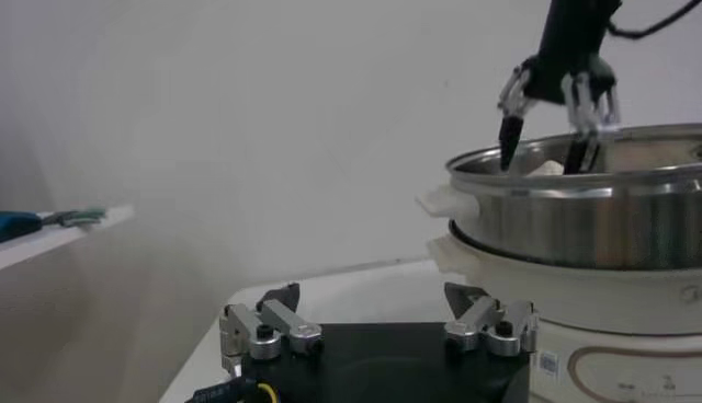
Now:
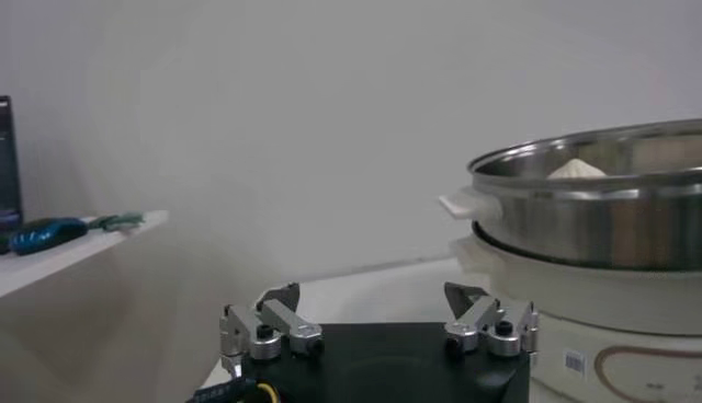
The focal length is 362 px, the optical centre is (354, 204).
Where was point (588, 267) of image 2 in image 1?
[563, 267]
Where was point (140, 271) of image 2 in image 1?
[104, 270]
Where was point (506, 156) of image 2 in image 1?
[484, 156]
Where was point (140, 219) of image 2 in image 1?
[102, 214]
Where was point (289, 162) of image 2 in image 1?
[263, 159]
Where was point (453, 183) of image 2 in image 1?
[430, 184]
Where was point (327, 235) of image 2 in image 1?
[302, 235]
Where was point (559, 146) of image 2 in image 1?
[535, 148]
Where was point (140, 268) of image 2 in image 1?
[104, 268]
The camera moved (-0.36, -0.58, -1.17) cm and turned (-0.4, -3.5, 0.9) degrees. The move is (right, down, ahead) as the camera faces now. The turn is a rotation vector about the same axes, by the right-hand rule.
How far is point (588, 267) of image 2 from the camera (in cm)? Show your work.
In image 1: (563, 267)
Lens distortion: small
Without the rotation = (563, 267) rotated by (0.4, 3.5, -0.9) degrees = (594, 263)
Parallax in x = 594 − 588 = 6 px, too small to triangulate
Depth ≈ 27.6 cm
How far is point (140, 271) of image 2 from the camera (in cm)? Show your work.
In image 1: (104, 270)
Lens distortion: small
Without the rotation = (104, 270) rotated by (0.4, 3.5, -0.9) degrees = (137, 268)
Parallax in x = 137 − 140 = -3 px, too small to triangulate
Depth ≈ 76.4 cm
